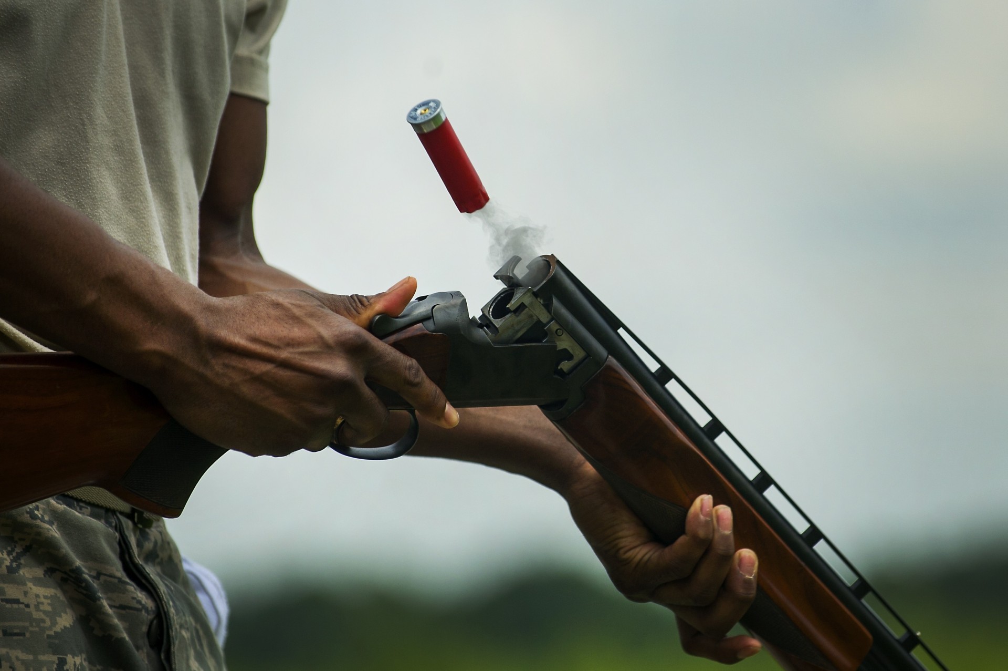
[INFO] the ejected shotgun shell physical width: 19 millimeters.
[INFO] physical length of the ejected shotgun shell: 68 millimeters.
